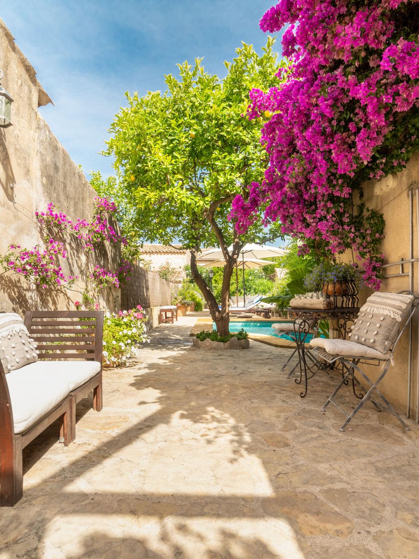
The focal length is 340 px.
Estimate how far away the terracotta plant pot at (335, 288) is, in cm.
425.4
